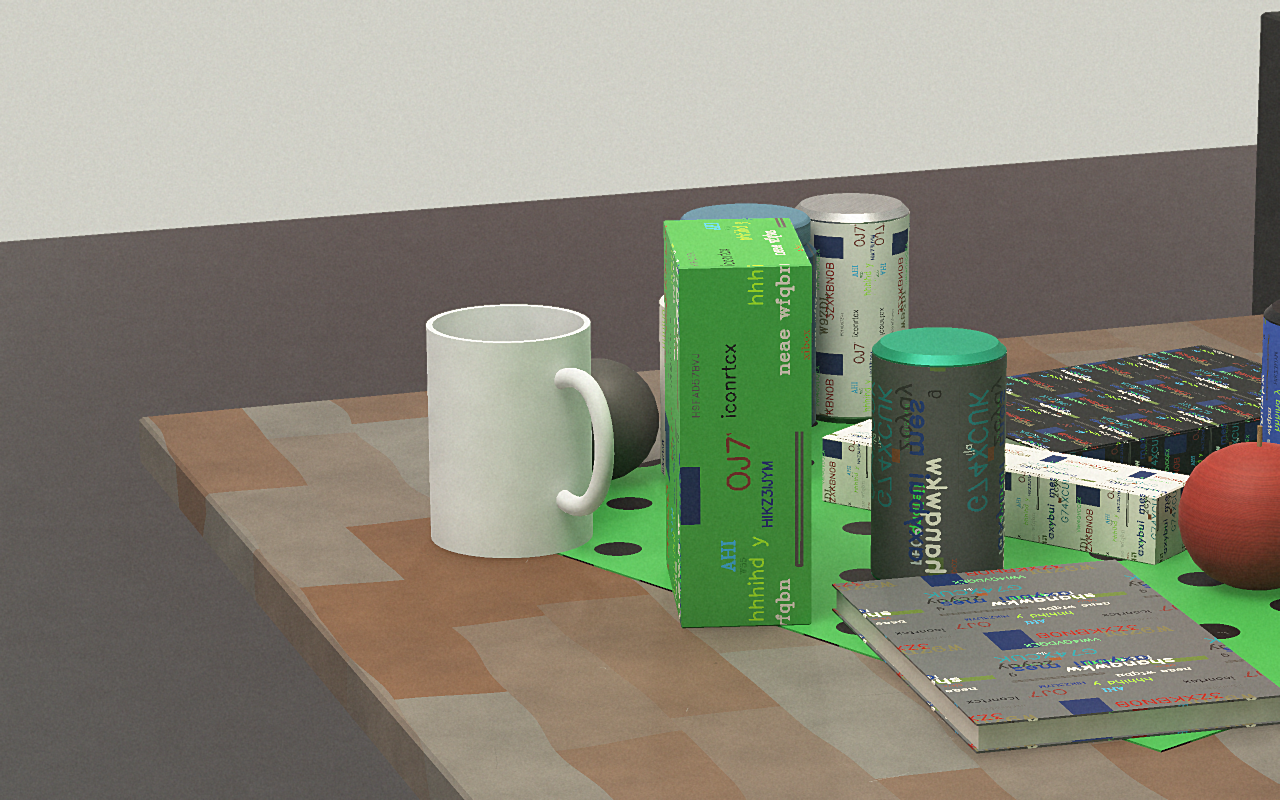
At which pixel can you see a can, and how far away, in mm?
(855, 294), 2295 mm

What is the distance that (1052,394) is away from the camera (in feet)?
7.458

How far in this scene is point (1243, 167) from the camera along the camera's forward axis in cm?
699.6

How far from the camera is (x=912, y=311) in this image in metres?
5.986

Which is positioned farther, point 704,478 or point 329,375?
point 329,375

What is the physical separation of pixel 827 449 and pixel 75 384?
3567 millimetres

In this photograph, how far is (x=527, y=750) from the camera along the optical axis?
5.870 ft

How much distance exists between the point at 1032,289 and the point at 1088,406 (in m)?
3.888

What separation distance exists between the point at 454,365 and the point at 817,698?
306 millimetres

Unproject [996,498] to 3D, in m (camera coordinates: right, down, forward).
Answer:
(0.175, 0.048, 1.997)

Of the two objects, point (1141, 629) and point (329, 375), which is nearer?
point (1141, 629)

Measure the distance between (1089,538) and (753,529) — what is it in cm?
21.3

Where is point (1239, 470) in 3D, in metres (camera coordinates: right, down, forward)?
(0.291, 0.034, 1.976)

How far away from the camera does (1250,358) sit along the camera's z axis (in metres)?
2.461

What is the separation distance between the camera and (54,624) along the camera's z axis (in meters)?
4.560

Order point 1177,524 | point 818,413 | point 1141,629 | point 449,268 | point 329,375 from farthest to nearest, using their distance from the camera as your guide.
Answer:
1. point 449,268
2. point 329,375
3. point 818,413
4. point 1177,524
5. point 1141,629

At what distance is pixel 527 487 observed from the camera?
206.0cm

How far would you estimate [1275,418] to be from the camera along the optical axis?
2105 millimetres

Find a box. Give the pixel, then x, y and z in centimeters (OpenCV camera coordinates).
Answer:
(738, 422), at (4.7, 1.1, 192.8)
